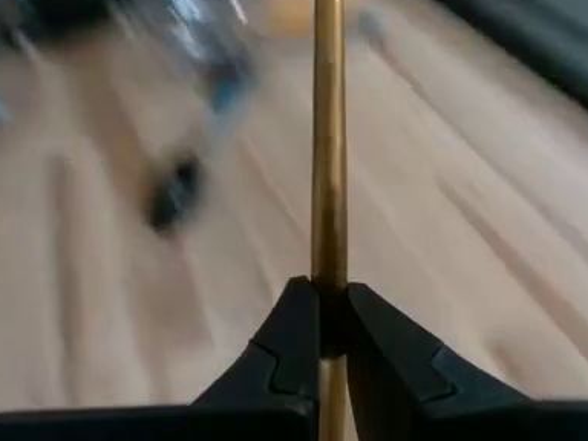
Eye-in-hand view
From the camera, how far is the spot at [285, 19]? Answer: 50.7 cm
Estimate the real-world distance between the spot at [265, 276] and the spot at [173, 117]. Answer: 19.5 cm
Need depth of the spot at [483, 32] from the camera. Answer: 45.8 cm
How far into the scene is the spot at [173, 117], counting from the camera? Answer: 43.3 cm
